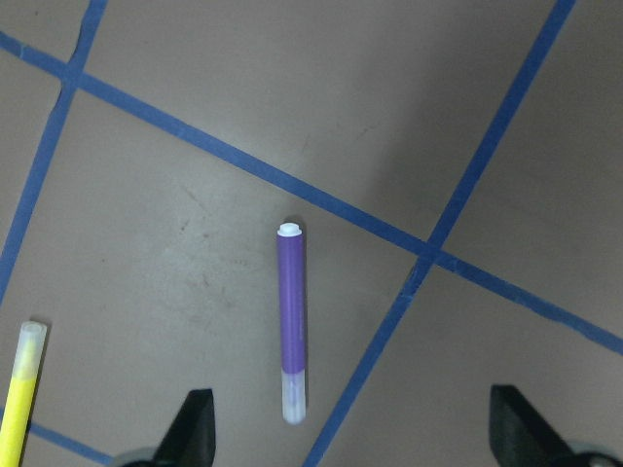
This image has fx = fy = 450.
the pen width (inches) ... 0.7
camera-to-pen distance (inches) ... 11.4
